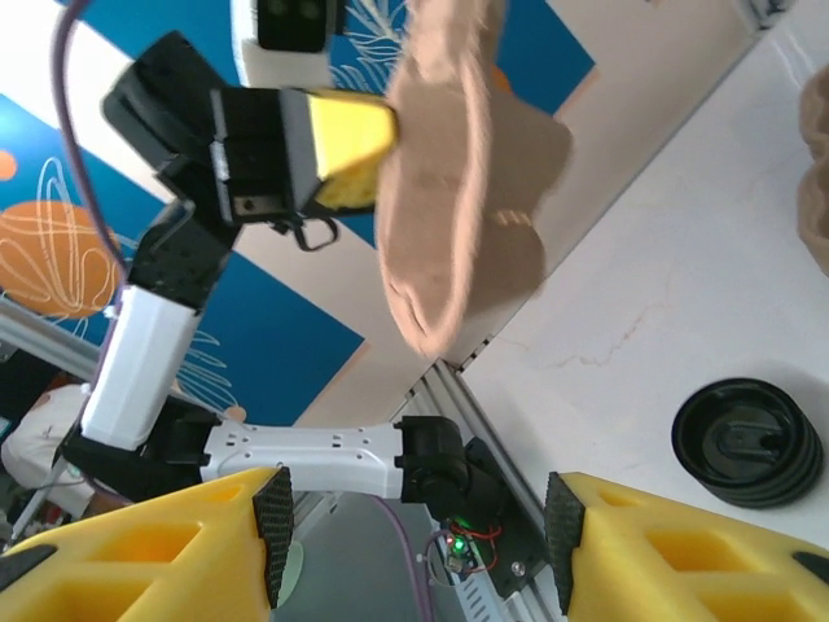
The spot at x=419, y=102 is thirty-nine centimetres above the work surface.
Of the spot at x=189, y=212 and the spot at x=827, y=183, the spot at x=189, y=212 is higher.
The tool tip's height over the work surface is thirty-seven centimetres.
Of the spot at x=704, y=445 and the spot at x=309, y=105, the spot at x=704, y=445 is lower.
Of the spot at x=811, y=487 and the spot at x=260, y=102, the spot at x=811, y=487 is lower.
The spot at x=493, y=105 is thirty-nine centimetres above the work surface.
